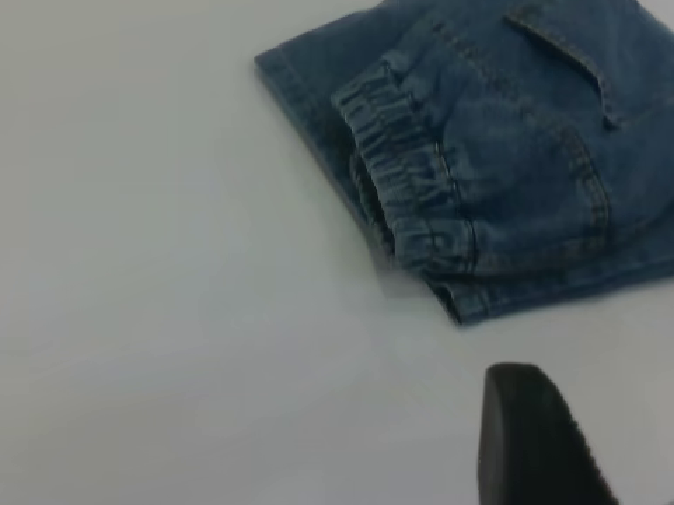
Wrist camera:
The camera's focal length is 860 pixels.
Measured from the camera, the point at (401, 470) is 42.7 cm away.
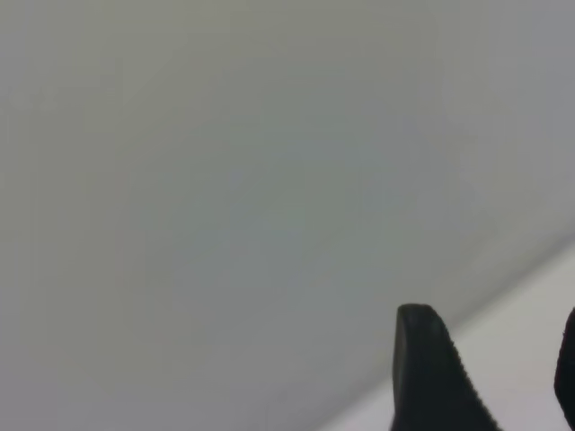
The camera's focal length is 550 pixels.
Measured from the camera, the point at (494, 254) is 66.4 cm away.
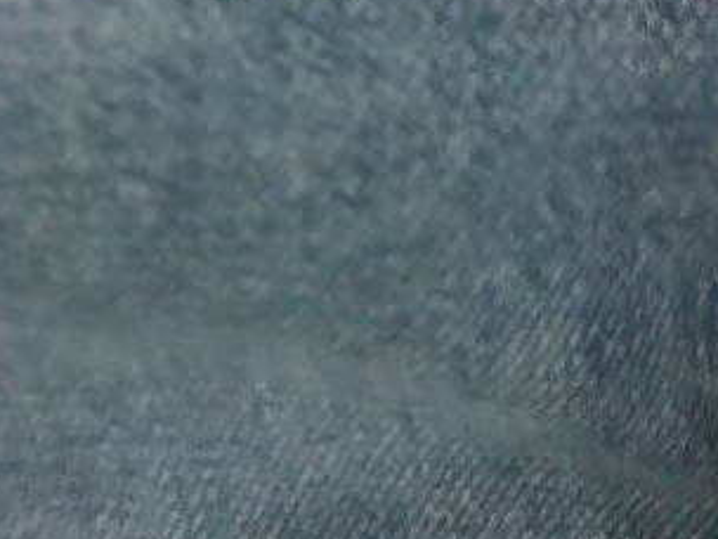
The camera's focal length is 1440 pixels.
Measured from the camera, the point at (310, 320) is 11.3 cm away.
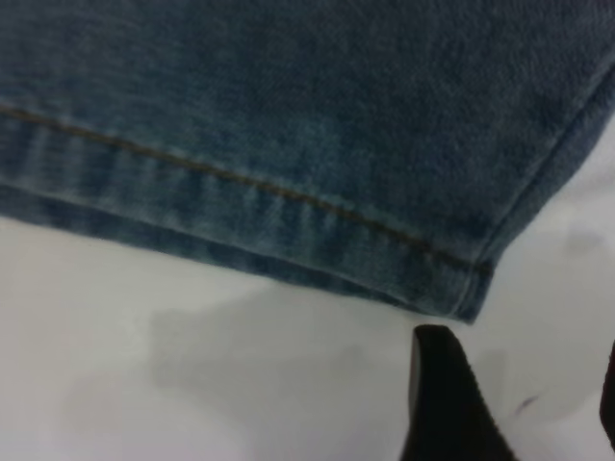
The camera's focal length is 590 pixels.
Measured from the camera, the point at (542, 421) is 16.4 cm away.
